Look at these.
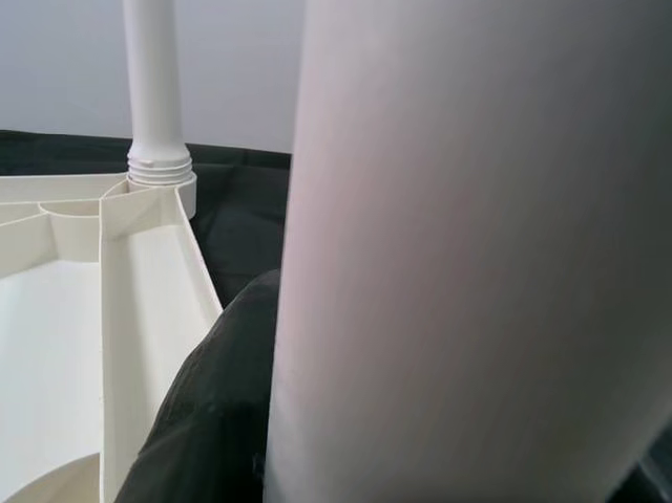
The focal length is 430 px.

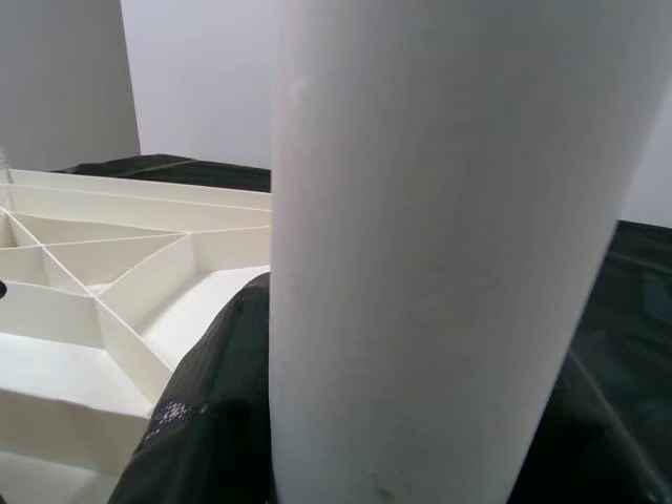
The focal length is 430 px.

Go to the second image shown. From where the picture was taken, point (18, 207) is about 0.372 metres away.
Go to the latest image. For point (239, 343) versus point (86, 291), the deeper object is point (86, 291).
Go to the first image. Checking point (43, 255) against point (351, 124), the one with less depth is point (351, 124).
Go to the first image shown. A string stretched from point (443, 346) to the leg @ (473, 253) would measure 0.013 metres.
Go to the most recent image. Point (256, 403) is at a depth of 0.057 metres.
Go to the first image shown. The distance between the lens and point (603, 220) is 0.047 metres.
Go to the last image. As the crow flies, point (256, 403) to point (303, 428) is 0.007 metres.
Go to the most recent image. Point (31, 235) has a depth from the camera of 0.296 metres.
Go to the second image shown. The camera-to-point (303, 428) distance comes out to 0.054 metres.
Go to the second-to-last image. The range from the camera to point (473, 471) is 0.061 metres.
